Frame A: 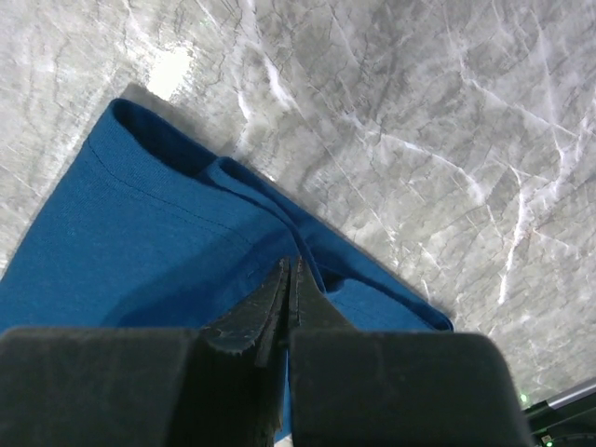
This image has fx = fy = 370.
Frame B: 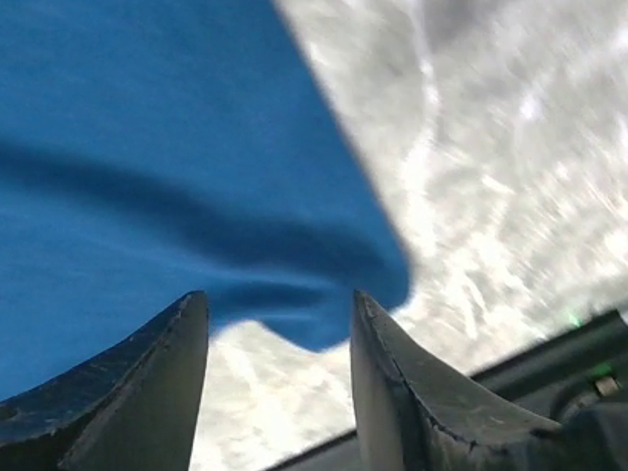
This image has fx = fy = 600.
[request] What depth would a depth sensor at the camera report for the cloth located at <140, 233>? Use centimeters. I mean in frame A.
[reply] Approx. 17.8 cm.
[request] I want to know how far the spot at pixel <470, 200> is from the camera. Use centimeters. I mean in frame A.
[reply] Approx. 17.9 cm.
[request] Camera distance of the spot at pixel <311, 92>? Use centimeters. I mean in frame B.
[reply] Approx. 18.0 cm.
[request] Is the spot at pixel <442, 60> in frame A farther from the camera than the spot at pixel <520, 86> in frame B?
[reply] No.
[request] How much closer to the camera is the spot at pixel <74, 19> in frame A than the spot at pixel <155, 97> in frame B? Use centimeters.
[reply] 5.1 cm.
